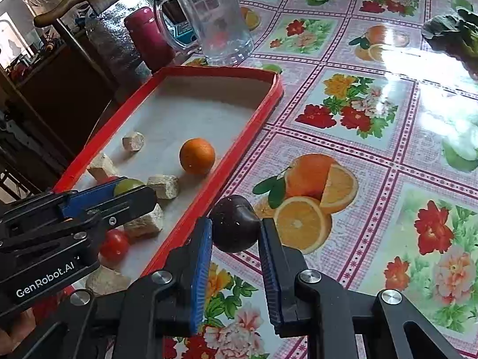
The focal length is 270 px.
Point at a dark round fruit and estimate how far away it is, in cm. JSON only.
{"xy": [237, 224], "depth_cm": 12.3}
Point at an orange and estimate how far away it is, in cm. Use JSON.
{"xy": [197, 154], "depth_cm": 24.3}
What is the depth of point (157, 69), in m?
0.55
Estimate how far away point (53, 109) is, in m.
1.02
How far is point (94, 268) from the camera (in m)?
0.11
